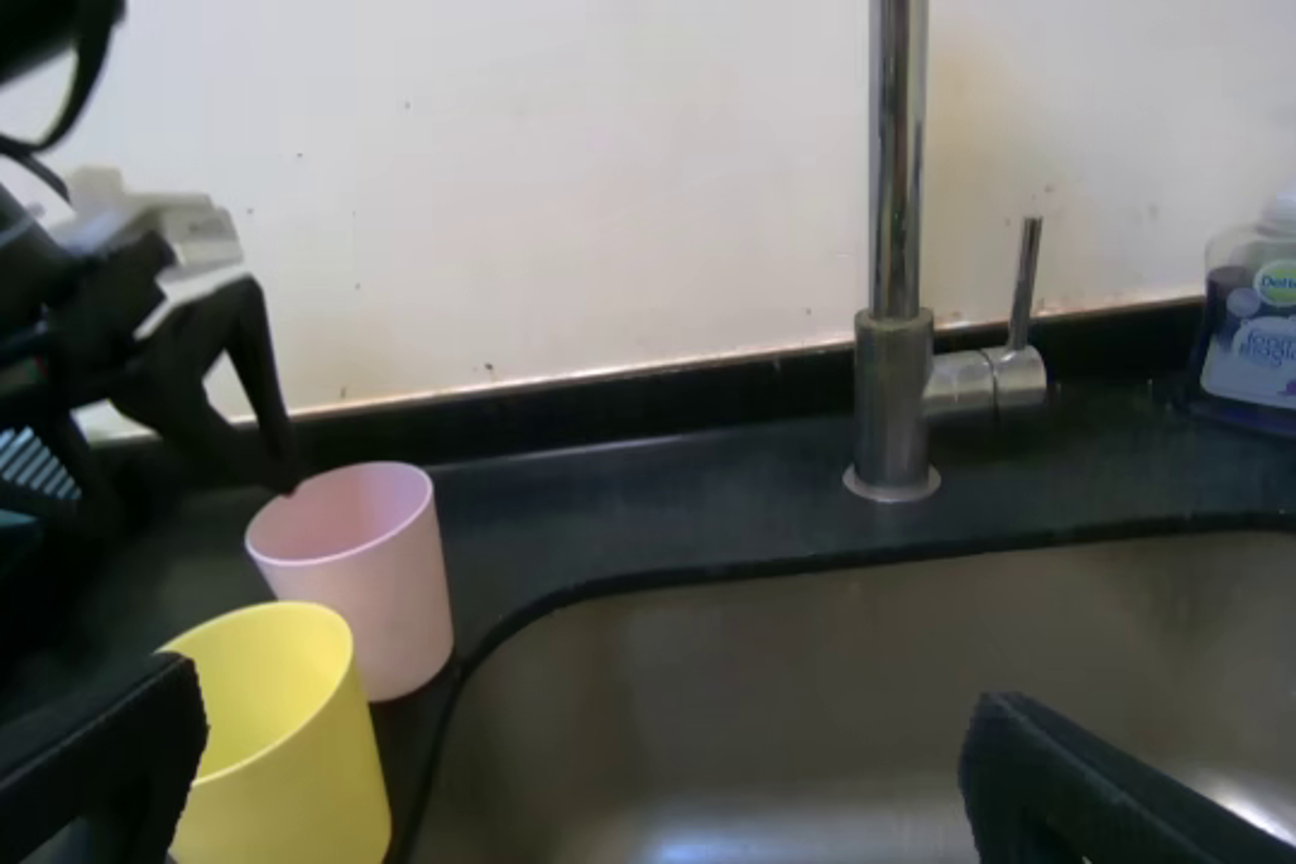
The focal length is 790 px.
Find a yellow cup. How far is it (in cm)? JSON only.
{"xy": [289, 802], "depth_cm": 22.0}
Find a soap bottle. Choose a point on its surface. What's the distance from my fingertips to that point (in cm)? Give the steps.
Where the fingertips would meet: at (584, 718), depth: about 9.7 cm
Soap bottle: at (1270, 375), depth: about 39.0 cm
Ahead = object depth - fingertip depth = 39.0 - 9.7 = 29.3 cm
Right of the fingertips: about 34.4 cm
Down from the fingertips: about -6.7 cm
Total distance = sqrt(ahead^2 + right^2 + down^2) = sqrt(29.3^2 + 34.4^2 + (-6.7)^2) = 45.7 cm
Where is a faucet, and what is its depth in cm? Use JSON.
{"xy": [918, 387], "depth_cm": 37.2}
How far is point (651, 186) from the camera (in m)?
0.444
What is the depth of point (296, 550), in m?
0.342
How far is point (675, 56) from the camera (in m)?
0.414
